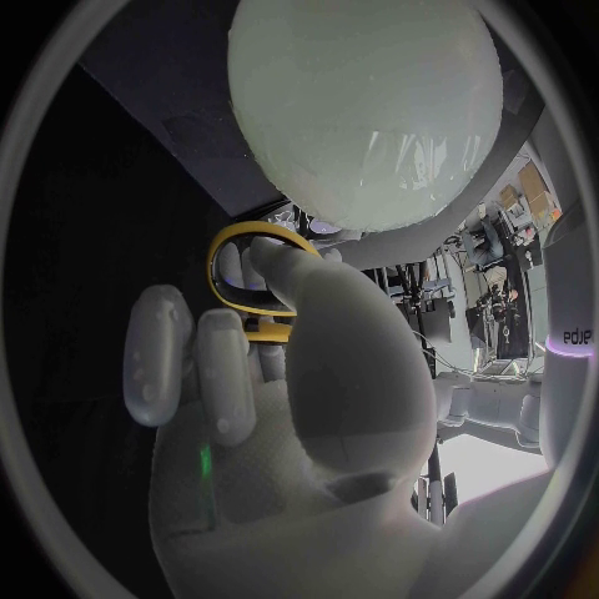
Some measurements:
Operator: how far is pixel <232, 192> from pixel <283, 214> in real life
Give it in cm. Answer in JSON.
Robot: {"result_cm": 10.3}
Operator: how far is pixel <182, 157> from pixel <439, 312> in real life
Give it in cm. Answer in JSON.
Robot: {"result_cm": 197.7}
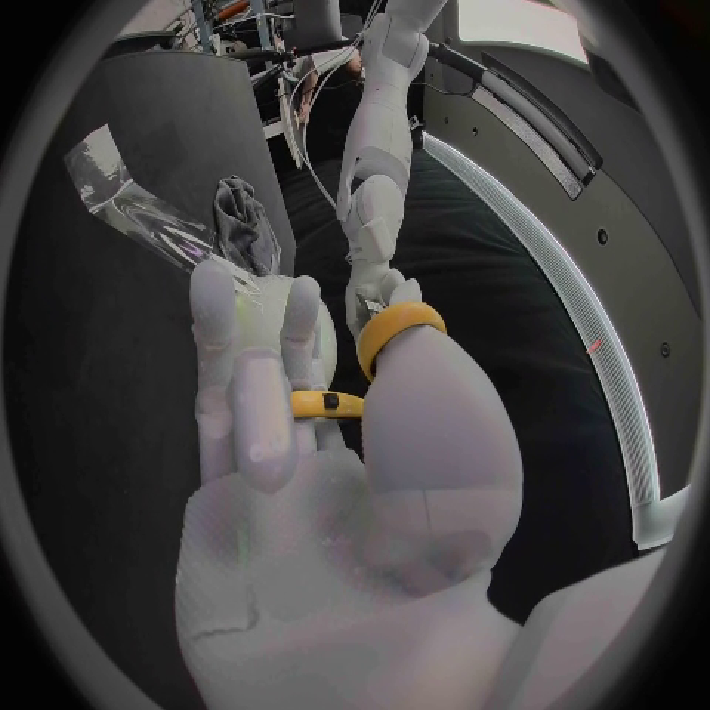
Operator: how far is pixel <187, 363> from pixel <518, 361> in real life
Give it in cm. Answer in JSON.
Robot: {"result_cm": 122.5}
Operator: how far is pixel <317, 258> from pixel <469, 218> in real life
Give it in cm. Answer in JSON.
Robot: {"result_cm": 128.5}
